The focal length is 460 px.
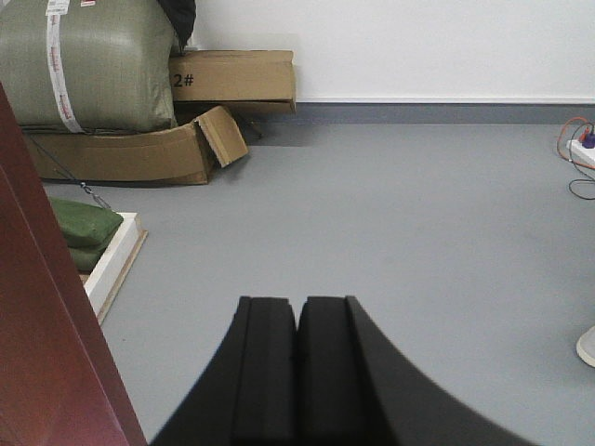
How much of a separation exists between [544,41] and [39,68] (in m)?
1.97

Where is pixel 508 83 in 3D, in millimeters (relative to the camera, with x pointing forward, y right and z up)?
(2093, 946, 563)

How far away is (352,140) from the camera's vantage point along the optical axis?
210.8cm

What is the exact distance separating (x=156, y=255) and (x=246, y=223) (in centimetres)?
32.3

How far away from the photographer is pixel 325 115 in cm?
223.2

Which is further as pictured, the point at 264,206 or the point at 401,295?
the point at 264,206

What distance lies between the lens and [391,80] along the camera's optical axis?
211.9 cm

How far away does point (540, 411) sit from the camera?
1060 mm

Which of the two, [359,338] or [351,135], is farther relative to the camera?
[351,135]

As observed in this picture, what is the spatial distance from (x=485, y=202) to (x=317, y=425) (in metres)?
1.77

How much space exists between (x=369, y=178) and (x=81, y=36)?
1.15 m

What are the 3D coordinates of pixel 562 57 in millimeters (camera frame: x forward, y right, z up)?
(2009, 1144, 652)

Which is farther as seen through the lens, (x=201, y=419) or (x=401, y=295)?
(x=401, y=295)

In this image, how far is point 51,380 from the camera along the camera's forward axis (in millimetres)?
530

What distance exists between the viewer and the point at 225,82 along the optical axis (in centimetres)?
186.7

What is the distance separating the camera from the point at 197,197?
1778 mm

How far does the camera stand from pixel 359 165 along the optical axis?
6.359 feet

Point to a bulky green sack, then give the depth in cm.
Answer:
(89, 64), 157.7 cm
